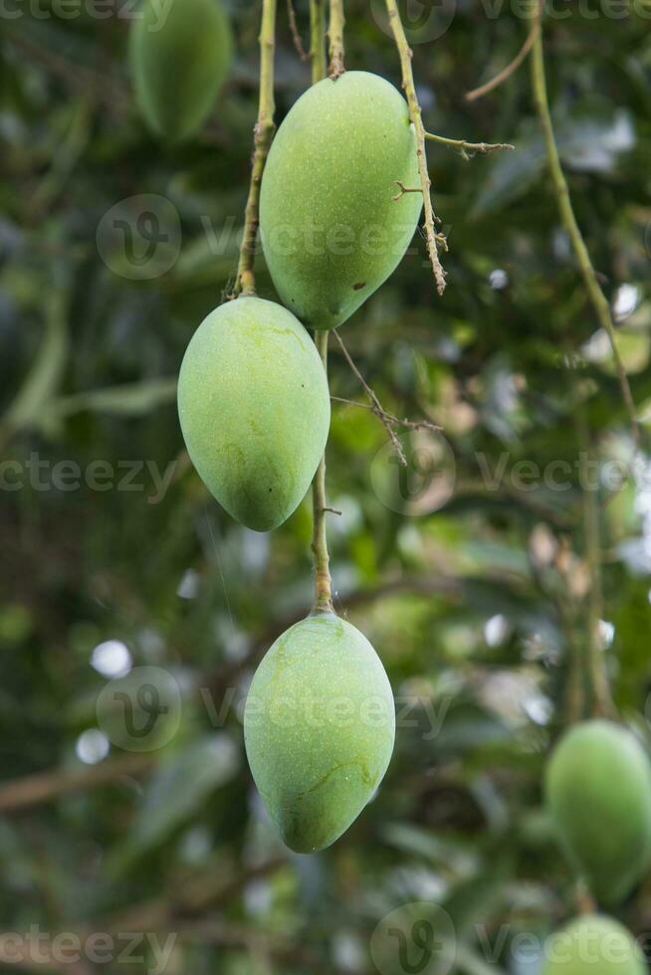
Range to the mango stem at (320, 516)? 73 cm.
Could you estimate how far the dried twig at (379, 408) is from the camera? 77 cm.
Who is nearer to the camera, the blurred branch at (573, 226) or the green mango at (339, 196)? The green mango.
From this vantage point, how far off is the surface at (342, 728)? 71 cm.
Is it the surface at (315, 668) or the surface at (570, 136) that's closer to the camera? The surface at (315, 668).
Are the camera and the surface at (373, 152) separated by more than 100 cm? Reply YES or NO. NO.
